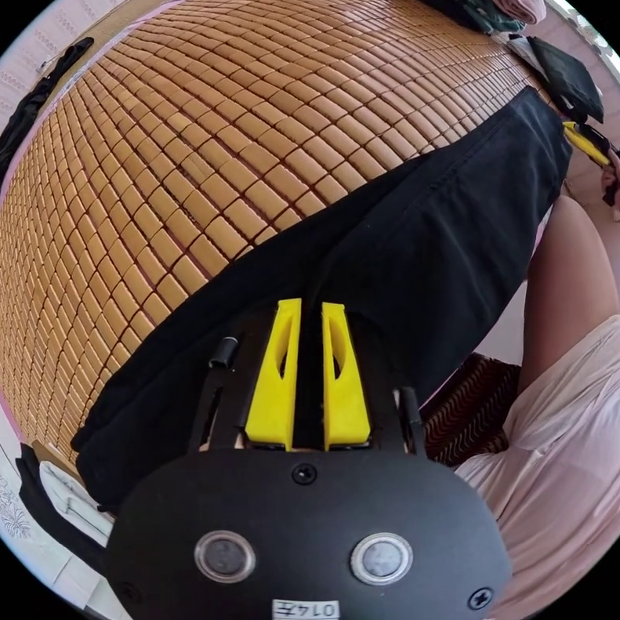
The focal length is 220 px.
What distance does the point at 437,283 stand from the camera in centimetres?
17.4

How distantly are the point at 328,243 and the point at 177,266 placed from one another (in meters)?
0.14

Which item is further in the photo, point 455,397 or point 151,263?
point 455,397

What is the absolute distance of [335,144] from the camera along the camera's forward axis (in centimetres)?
17.1

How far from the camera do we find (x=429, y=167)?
171 mm

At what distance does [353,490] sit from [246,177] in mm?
218

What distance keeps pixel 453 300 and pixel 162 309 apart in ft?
0.87

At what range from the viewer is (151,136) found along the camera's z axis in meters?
0.16

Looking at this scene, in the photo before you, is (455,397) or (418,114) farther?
(455,397)

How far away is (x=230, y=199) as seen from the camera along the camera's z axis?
172mm

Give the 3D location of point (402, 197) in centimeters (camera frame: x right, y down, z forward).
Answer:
(8.4, -10.1, 17.4)

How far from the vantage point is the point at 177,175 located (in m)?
0.17

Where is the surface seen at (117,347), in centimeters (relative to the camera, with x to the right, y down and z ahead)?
(-20.2, 4.1, 17.8)

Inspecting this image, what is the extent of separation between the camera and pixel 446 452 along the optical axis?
0.34 metres

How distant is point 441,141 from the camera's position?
17.0cm

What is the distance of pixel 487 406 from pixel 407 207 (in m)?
0.41

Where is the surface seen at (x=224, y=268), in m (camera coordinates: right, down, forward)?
(-0.072, -0.035, 0.176)

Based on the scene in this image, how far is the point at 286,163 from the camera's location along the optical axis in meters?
0.17

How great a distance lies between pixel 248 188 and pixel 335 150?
3.50 inches

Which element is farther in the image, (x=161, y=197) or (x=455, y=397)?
(x=455, y=397)

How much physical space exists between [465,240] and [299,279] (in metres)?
0.17
